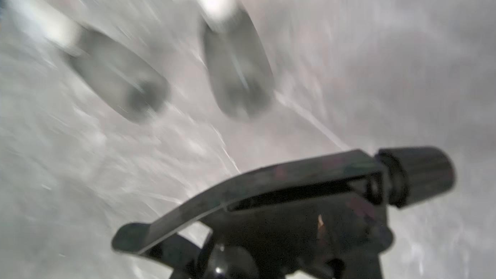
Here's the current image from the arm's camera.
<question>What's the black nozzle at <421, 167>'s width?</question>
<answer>Around 2.4 centimetres across.</answer>
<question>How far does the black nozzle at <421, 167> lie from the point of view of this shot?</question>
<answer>Estimated at 9.0 centimetres.</answer>
